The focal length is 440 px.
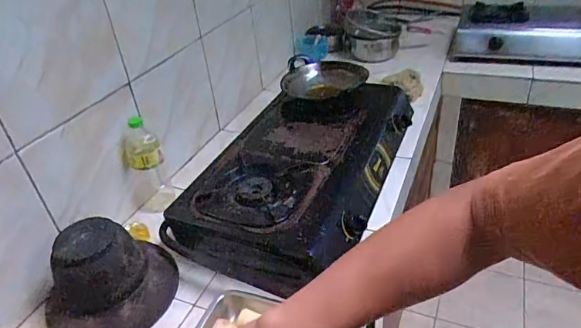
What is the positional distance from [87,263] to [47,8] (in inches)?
17.41

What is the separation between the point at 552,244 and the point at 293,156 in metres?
0.653

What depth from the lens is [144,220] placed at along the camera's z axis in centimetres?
100.4

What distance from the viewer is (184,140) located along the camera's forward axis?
1.306 metres

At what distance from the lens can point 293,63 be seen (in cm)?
126.5

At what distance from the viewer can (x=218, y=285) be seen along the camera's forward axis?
84.4 centimetres

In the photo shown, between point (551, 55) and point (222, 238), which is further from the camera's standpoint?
point (551, 55)

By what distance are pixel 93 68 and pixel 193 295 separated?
488 mm

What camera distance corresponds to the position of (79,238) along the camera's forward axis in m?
0.745

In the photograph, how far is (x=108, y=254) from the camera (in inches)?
30.11

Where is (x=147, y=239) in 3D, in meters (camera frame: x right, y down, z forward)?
(-0.313, 0.166, 0.957)

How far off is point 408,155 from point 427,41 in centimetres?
85.0

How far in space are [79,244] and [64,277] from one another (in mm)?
58

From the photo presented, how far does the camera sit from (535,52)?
1607 millimetres

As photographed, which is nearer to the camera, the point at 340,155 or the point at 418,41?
the point at 340,155

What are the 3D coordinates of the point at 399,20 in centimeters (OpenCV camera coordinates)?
(46.0, -60.8, 184.5)

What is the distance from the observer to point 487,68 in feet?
5.228

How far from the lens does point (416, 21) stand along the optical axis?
6.235ft

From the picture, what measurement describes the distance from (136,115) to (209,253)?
0.363 m

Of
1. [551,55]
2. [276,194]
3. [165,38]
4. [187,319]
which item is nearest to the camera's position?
[187,319]

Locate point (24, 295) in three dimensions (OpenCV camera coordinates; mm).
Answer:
(-505, 248, 825)

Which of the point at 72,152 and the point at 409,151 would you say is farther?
the point at 409,151

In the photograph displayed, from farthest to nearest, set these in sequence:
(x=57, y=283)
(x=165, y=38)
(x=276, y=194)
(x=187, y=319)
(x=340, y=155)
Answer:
1. (x=165, y=38)
2. (x=340, y=155)
3. (x=276, y=194)
4. (x=187, y=319)
5. (x=57, y=283)
